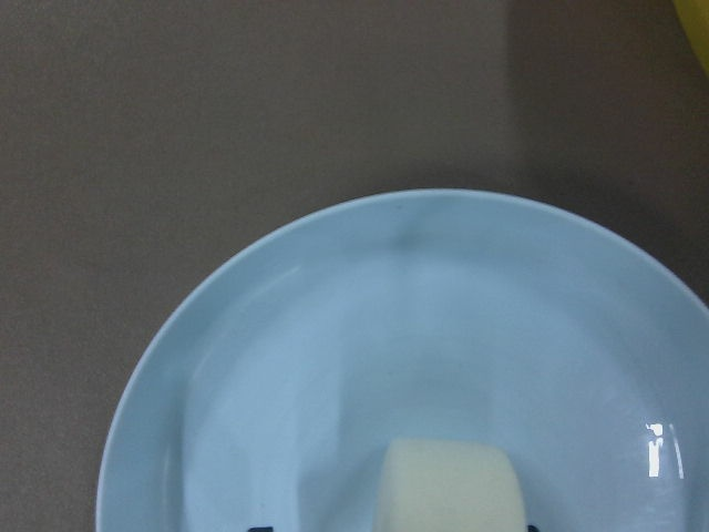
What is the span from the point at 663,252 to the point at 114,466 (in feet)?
0.551

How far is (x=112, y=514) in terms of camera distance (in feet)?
0.459

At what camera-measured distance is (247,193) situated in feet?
0.516

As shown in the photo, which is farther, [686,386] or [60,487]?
[60,487]

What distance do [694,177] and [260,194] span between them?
0.423 feet

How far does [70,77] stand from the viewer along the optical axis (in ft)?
0.517

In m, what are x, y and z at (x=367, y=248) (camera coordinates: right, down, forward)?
(0.004, -0.006, 0.147)

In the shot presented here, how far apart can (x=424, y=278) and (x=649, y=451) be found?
0.083 meters

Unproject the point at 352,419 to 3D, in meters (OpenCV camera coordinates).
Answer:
(-0.001, 0.046, 0.155)

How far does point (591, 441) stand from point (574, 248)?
59 mm

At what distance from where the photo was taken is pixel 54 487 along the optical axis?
164 millimetres

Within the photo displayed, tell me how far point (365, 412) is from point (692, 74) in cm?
13.9

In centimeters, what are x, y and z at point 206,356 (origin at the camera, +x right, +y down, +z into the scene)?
(-4.3, 2.6, 15.0)

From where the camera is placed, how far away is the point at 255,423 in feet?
0.508

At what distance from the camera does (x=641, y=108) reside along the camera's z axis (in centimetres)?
15.1

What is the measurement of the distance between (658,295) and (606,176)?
3.8cm

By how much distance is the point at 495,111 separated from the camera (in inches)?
6.01

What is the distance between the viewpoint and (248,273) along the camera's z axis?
0.139 metres

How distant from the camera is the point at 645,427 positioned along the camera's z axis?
0.150 metres
